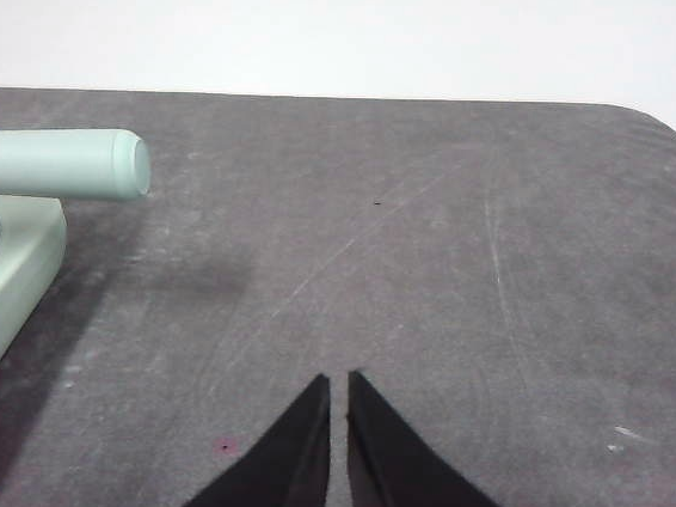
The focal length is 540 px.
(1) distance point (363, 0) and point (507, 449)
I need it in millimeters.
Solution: 559
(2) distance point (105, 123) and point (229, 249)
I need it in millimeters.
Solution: 293
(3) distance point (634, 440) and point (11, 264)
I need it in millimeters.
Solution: 319
